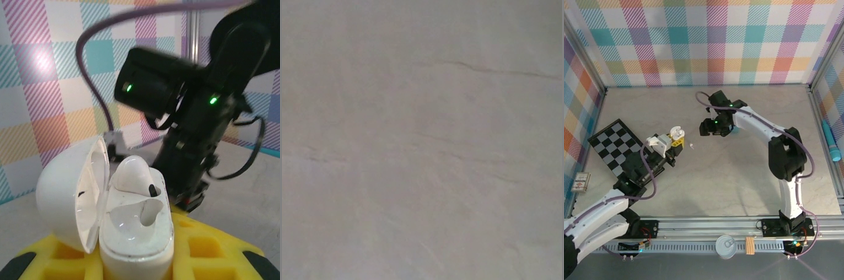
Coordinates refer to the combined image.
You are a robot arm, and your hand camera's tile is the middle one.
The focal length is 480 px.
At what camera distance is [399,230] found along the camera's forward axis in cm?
18.7

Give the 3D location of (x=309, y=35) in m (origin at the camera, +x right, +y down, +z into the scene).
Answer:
(-0.043, -0.041, 0.184)

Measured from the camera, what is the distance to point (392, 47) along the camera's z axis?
17.8 centimetres

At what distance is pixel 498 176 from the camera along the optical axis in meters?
0.176

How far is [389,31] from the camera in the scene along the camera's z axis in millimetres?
177

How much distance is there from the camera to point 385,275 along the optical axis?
19.1 cm

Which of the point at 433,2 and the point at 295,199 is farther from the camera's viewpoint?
the point at 295,199

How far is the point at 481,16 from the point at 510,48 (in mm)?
15

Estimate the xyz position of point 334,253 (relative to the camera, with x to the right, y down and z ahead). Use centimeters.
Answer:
(-3.6, 4.7, 19.5)

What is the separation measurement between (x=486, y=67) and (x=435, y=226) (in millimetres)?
61

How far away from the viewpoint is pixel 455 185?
18.0 cm

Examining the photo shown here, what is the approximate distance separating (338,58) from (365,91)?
0.054ft

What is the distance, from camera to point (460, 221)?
18.1cm

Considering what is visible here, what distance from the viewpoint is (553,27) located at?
0.543 feet

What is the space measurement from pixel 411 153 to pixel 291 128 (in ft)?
0.166

